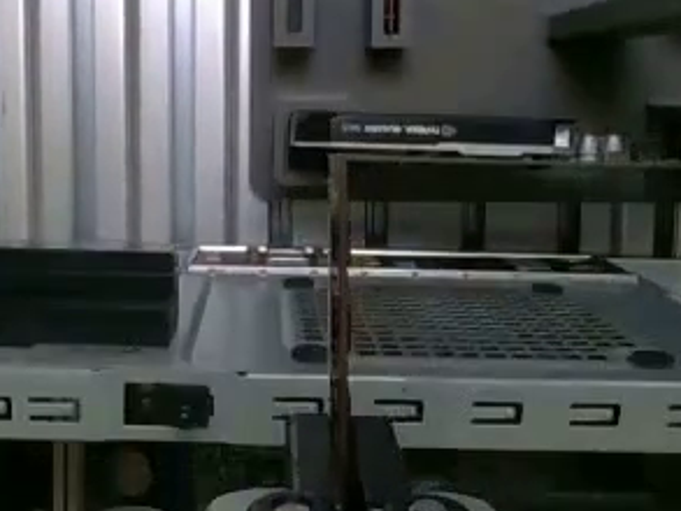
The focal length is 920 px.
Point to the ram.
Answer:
(338, 286)

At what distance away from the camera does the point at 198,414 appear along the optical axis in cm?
20.4

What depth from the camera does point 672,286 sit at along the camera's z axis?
37.2 centimetres

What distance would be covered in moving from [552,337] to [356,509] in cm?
12.7

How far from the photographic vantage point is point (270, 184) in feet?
1.191

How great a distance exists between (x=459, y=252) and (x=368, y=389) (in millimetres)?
172

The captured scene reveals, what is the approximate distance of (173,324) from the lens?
226 millimetres

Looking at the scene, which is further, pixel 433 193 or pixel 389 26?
pixel 433 193

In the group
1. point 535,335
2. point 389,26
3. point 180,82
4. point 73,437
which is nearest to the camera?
point 73,437

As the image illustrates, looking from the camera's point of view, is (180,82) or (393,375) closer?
(393,375)

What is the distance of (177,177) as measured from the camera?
360 mm

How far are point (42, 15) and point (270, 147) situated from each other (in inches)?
4.04

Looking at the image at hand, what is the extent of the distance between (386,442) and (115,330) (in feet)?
0.301

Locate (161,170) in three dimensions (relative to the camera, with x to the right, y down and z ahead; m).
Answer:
(-0.071, -0.034, 0.359)

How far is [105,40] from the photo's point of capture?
1.144 feet

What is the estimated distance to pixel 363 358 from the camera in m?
0.224

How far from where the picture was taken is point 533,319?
270mm

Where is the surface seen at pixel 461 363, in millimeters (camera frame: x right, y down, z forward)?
(28, 25, 223)
